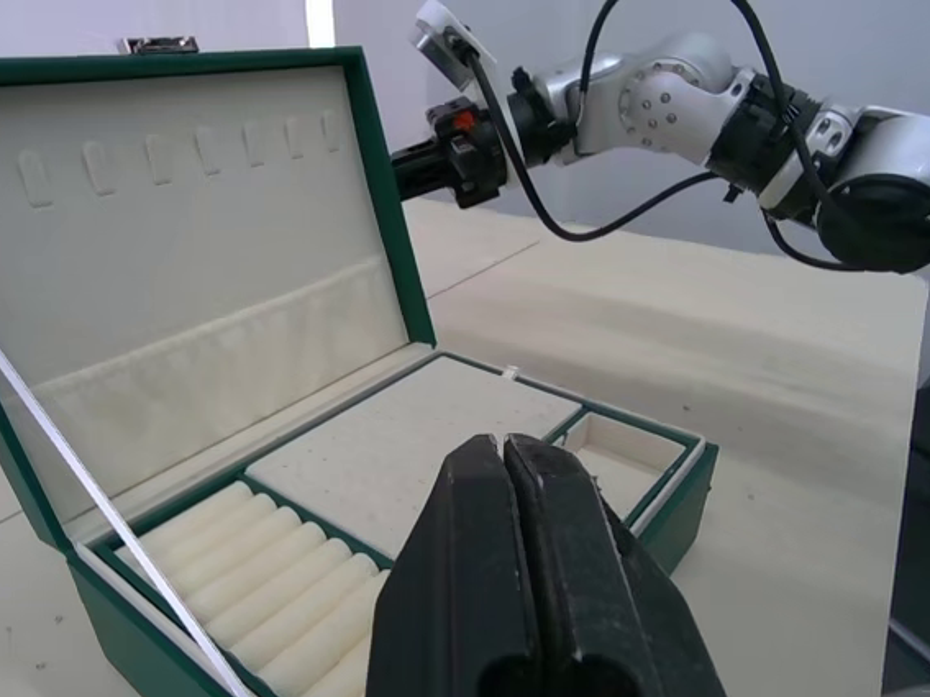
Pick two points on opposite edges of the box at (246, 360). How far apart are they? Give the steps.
True size: about 23.9 cm
Edge pixels: (46, 540), (403, 221)
Apparent size = sqrt((403 - 46)^2 + (540 - 221)^2) = 479 px
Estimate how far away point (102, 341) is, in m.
0.26
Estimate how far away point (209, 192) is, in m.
0.29
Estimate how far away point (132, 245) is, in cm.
26.9
